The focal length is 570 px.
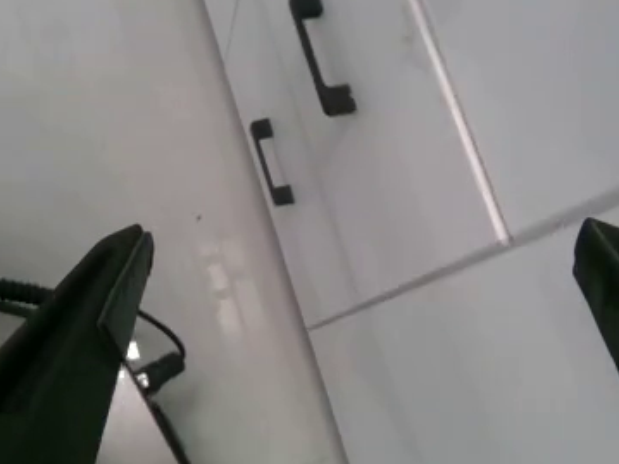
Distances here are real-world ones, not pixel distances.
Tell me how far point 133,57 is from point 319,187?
34.3 centimetres

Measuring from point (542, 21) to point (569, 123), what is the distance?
4.5 cm

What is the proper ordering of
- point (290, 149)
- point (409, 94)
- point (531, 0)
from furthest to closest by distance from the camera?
point (290, 149) > point (409, 94) > point (531, 0)

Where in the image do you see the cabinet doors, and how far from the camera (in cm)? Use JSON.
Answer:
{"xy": [364, 168], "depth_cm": 44.2}

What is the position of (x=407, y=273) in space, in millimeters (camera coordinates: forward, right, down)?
(420, 73, 31)

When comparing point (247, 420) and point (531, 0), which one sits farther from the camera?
point (247, 420)

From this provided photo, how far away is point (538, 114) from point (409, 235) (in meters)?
0.16

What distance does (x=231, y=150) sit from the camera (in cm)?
72.7

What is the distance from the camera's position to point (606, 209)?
0.762 ft

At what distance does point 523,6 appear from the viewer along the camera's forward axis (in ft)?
0.81

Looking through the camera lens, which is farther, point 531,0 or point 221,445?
point 221,445

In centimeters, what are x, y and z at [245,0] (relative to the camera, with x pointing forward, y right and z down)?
(59.8, -6.6, -24.0)

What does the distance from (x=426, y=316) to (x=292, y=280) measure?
31.1 cm

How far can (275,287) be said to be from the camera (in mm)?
722

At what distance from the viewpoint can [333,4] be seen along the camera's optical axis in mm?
416

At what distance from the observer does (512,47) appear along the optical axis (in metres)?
0.26

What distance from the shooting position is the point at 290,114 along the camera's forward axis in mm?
571

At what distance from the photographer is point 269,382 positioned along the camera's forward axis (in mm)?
705
